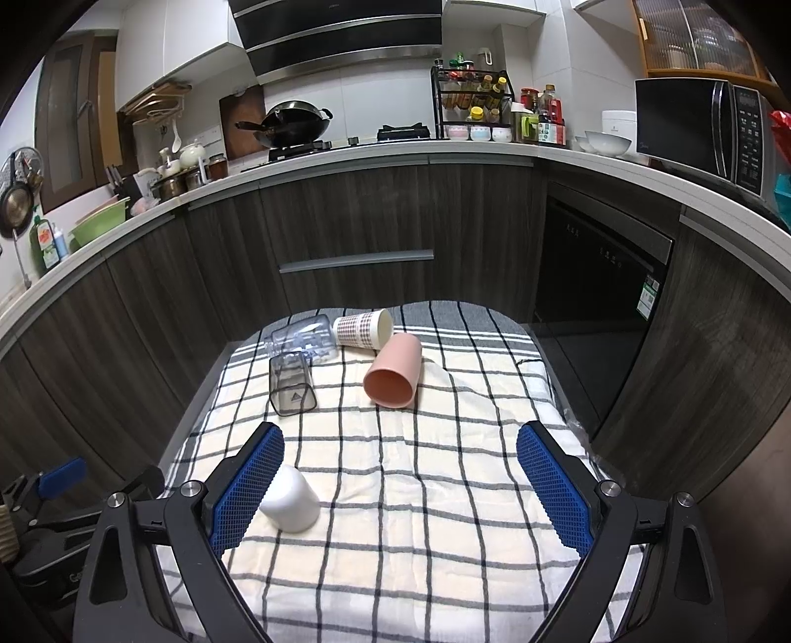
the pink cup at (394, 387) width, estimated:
6.8 cm
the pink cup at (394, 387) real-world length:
11.4 cm
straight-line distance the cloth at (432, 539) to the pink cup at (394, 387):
22.9 cm
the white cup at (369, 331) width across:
5.9 cm
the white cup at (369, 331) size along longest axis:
10.4 cm
